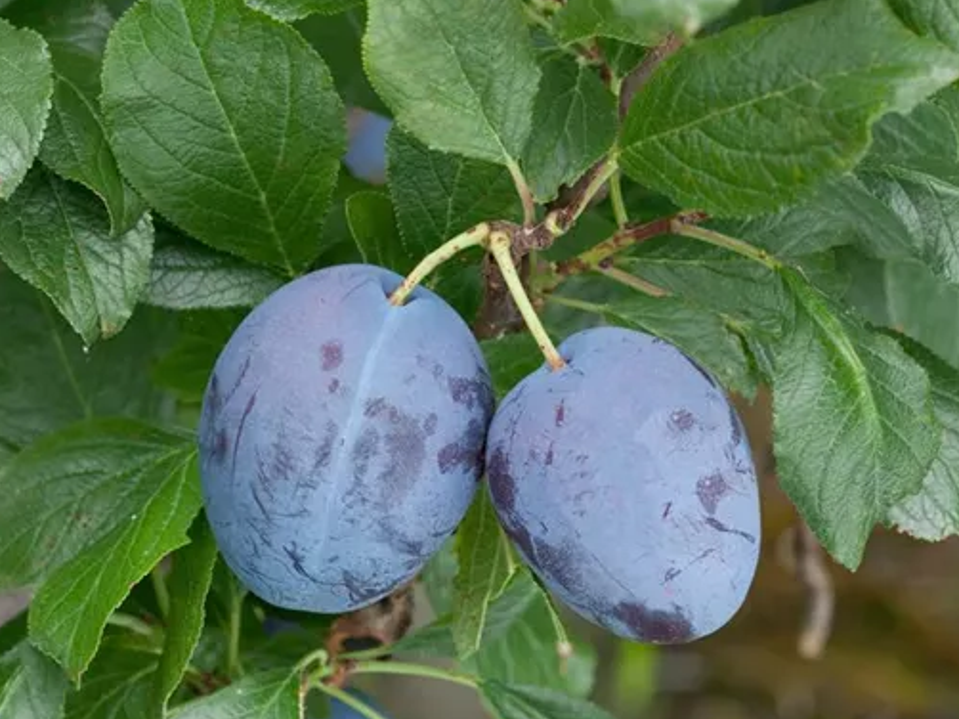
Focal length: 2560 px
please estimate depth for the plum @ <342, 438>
34.7 centimetres.
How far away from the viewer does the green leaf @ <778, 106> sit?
33.7 centimetres.
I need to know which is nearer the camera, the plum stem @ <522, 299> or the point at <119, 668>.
The plum stem @ <522, 299>.
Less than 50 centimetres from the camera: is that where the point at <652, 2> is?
Yes.
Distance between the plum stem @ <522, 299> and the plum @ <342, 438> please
3.1 centimetres.
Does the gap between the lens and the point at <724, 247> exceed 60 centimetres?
No.
